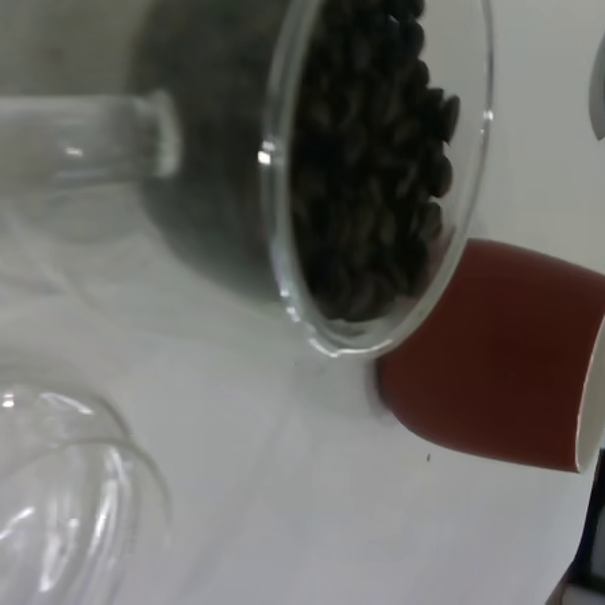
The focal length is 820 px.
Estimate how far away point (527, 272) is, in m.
0.336
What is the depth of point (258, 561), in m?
0.304
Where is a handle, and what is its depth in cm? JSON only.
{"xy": [134, 133], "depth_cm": 12.3}
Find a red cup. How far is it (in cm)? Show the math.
Position in the image: (508, 376)
Edge pixels: (474, 454), (534, 252)
Span in the image = √((534 − 474)² + (454 − 252)²) = 211 px
True span ≈ 8.8 cm
Distance = focal length × true span / span in the image = 820 × 8.8 / 211 = 34.2 cm
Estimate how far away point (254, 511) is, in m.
0.294
